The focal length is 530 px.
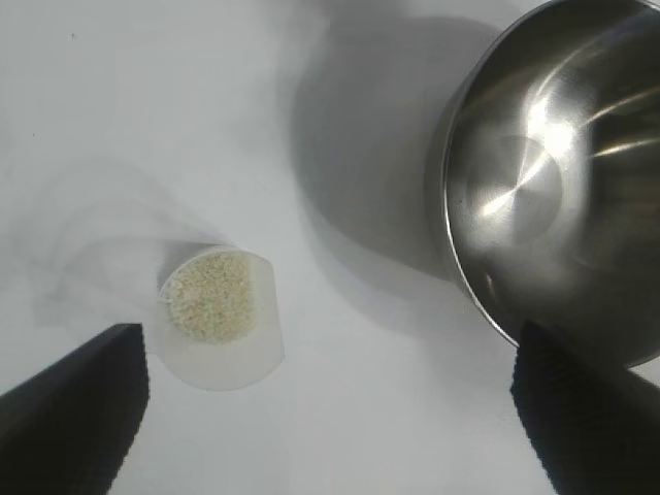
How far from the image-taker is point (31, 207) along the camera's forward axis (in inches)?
12.28

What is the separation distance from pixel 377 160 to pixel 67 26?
0.205 meters

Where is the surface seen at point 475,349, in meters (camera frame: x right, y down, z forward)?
(0.101, 0.083, 0.385)

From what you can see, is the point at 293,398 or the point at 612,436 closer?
the point at 612,436

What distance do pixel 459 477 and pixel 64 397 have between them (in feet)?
1.162

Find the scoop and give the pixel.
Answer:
(223, 319)

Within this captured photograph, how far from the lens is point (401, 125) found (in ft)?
1.206

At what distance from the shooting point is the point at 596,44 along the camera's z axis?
30.5 cm

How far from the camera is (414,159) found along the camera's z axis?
0.369m

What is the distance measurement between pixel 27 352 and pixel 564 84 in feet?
1.184

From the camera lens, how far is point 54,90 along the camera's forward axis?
31.3 cm

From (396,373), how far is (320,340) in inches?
2.35

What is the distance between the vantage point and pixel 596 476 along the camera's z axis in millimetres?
92

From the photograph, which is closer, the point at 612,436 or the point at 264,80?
the point at 612,436

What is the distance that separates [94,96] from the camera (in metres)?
0.319

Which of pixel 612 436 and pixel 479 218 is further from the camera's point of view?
pixel 479 218

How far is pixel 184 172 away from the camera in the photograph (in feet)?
1.097

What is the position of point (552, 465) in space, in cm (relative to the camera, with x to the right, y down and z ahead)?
(4.3, 4.7, 10.8)
